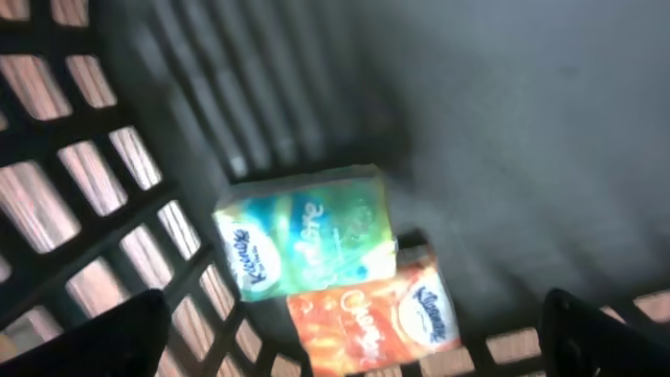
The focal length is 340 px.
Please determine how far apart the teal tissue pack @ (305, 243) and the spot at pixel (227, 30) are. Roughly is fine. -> 9cm
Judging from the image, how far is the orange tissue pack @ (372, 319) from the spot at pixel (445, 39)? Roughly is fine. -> 13cm
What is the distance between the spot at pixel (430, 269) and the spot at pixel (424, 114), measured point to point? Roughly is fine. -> 7cm
